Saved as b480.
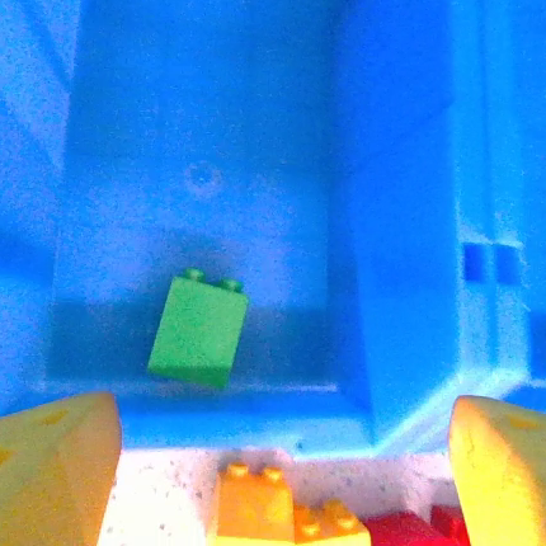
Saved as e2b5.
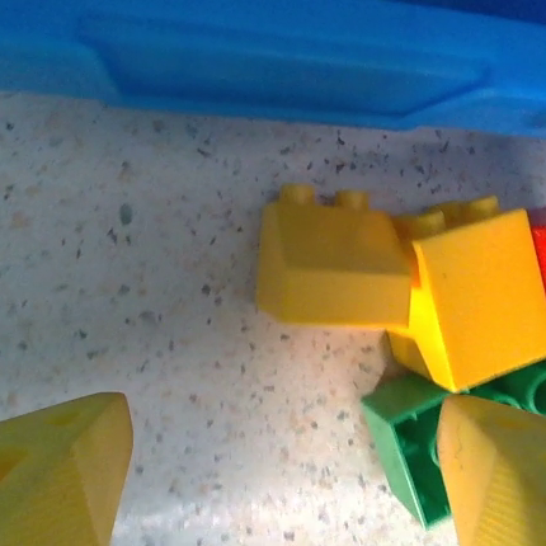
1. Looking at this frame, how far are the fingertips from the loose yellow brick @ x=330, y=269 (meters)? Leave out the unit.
0.036
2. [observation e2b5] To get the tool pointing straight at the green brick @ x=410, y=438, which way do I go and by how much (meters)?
0.033 to the right, 0.032 down
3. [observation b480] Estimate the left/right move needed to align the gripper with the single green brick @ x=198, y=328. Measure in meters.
0.034 to the left
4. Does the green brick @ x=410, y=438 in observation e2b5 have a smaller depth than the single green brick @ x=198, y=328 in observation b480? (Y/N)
Y.
